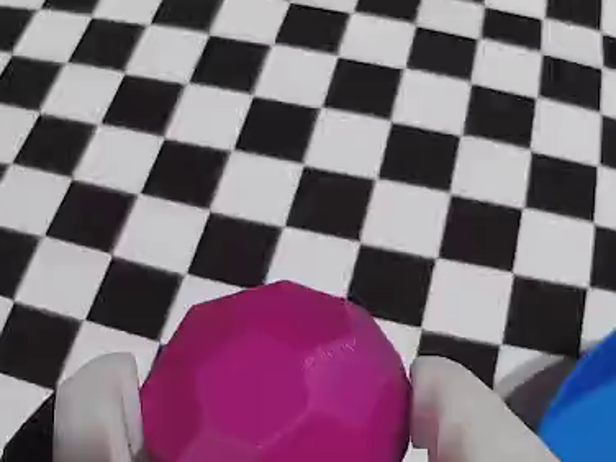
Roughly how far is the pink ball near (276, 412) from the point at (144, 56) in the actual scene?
6.8 inches
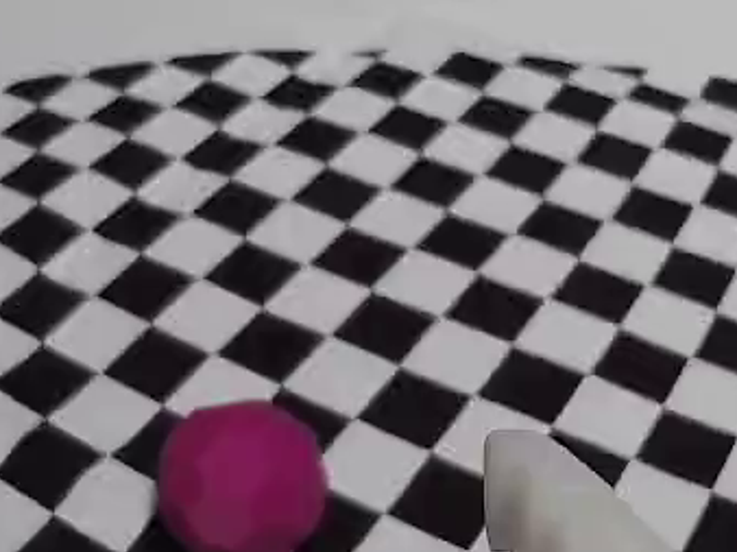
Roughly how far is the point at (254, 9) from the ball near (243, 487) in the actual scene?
9.8 inches
